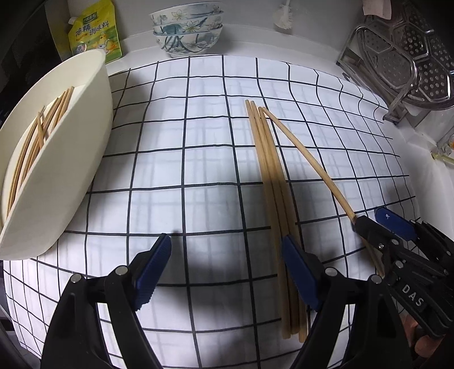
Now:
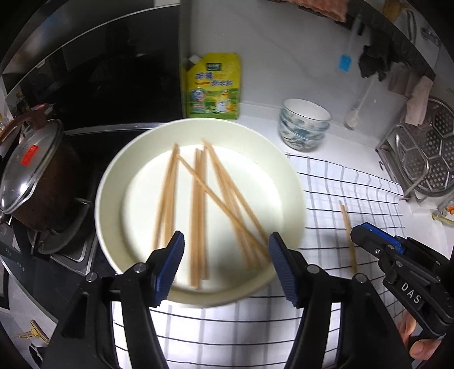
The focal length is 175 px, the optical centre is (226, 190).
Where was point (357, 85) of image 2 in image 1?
out of view
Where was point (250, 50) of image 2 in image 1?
out of view
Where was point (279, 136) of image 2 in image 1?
[166, 53]
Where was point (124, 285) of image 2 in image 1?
on the gripper
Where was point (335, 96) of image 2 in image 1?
out of view
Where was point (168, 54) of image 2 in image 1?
out of view
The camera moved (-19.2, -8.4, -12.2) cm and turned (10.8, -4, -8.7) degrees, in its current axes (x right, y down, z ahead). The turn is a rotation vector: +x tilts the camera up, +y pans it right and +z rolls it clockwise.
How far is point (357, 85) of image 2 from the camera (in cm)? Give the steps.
Match in image 1: out of view, so can't triangulate
Depth ≈ 31.1 cm
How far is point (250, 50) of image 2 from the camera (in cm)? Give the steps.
Match in image 1: out of view, so can't triangulate
Depth ≈ 30.2 cm
